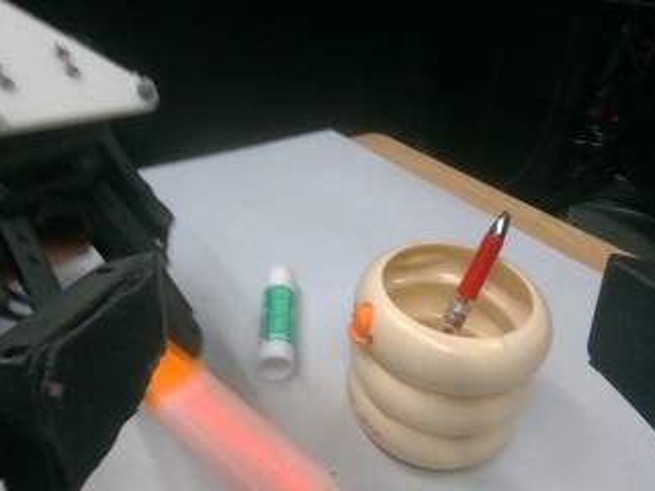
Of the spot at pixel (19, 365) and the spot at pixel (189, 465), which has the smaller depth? spot at pixel (19, 365)
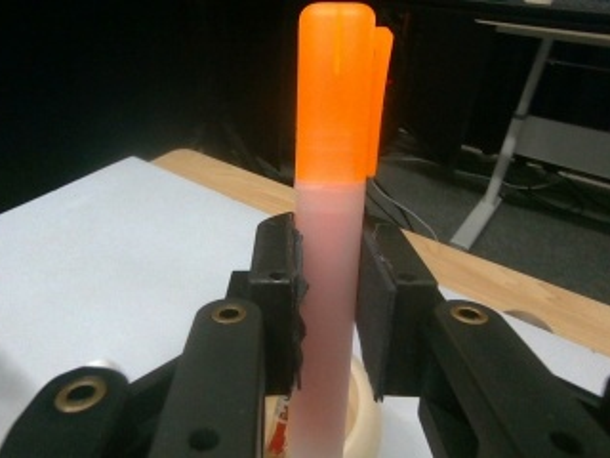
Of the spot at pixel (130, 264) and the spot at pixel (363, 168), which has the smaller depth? spot at pixel (363, 168)
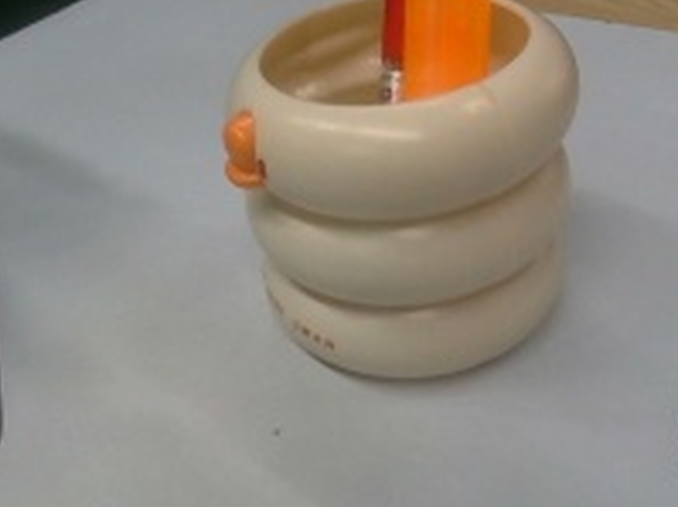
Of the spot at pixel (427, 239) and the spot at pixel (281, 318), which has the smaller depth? spot at pixel (427, 239)
